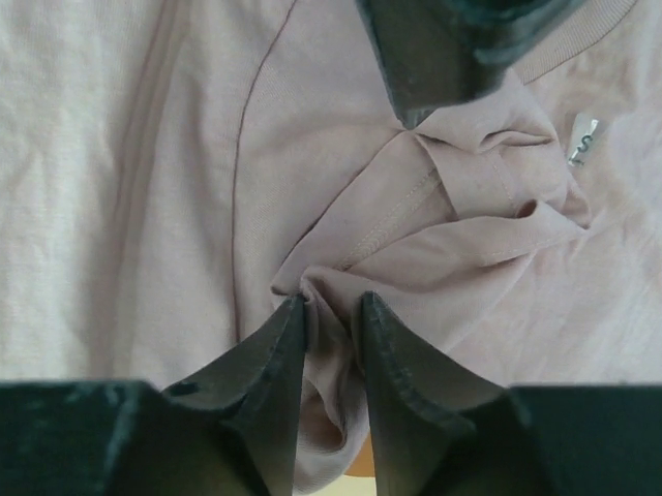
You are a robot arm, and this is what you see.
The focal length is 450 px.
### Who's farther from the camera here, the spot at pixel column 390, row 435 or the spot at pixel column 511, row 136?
spot at pixel column 511, row 136

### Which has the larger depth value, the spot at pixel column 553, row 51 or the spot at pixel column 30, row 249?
spot at pixel column 553, row 51

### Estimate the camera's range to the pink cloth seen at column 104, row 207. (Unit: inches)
5.7

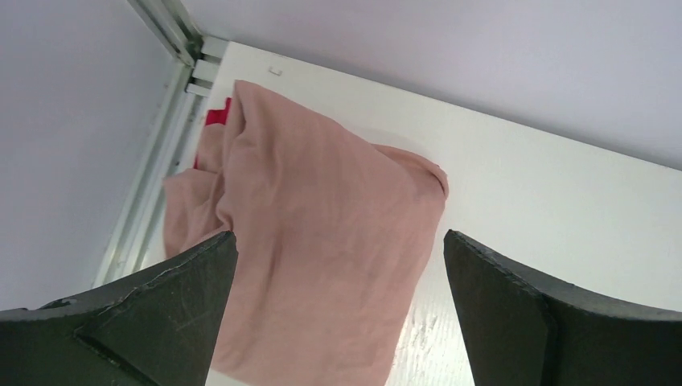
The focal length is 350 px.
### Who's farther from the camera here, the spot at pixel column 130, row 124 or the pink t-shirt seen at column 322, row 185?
spot at pixel column 130, row 124

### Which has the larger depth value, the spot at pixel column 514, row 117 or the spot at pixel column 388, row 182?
spot at pixel column 514, row 117

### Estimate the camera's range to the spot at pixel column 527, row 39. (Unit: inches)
10.4

